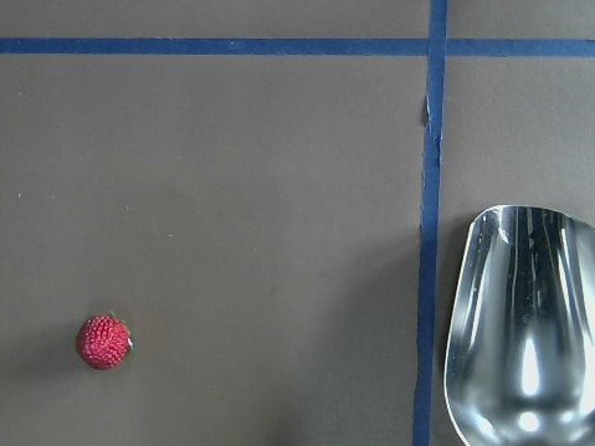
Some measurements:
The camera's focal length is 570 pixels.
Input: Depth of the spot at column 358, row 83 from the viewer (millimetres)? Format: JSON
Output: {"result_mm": 349}
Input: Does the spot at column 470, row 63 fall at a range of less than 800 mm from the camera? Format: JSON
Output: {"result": true}
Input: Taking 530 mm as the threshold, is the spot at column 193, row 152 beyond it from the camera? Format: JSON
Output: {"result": false}
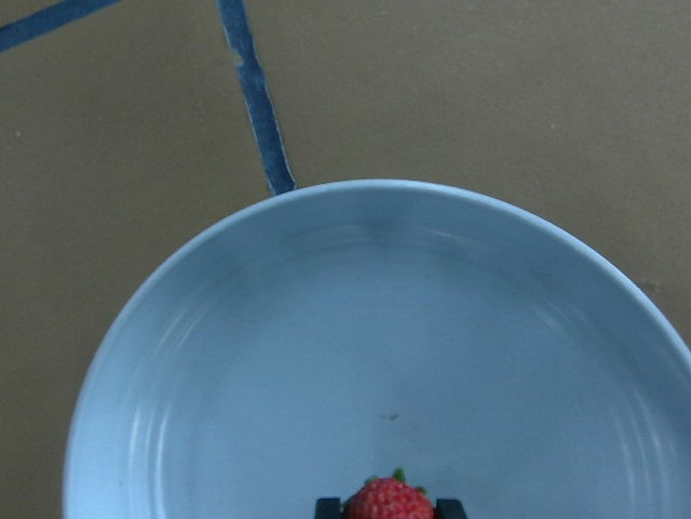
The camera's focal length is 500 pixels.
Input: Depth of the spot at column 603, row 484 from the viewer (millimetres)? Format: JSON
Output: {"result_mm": 155}
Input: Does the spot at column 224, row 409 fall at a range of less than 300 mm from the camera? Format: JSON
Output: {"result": true}
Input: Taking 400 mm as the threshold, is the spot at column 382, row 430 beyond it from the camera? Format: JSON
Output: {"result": false}
